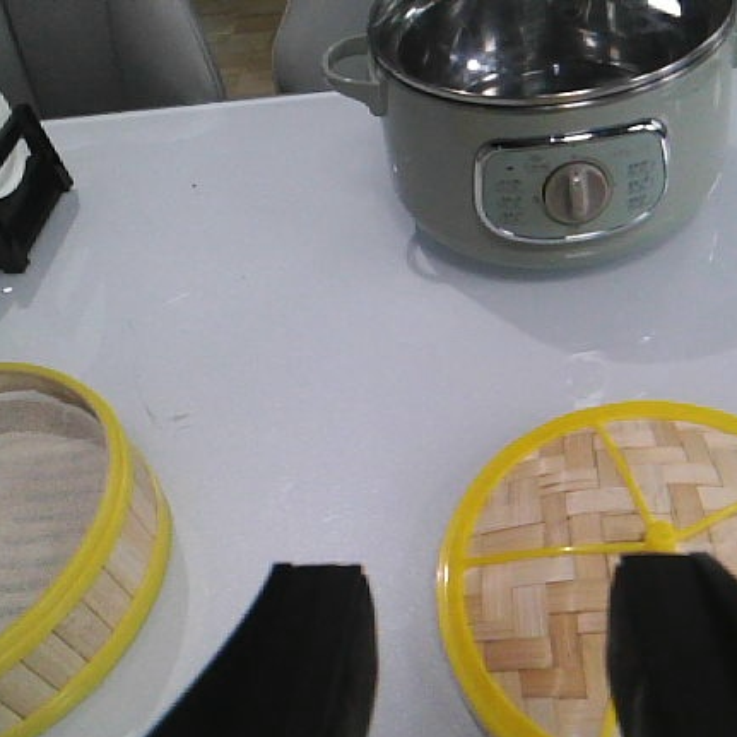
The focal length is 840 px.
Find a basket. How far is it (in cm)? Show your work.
Pixel: (50, 512)
Edges: (50, 371), (50, 724)
Size in the image = 724 - 371 = 353 px
Real size ≈ 19.1 cm
Distance = focal length * real size / size in the image = 840 * 19.1 / 353 = 45.5 cm
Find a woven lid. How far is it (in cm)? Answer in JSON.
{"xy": [607, 483], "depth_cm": 43.4}
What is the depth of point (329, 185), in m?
0.689
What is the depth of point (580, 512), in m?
0.424
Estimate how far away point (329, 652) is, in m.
0.085
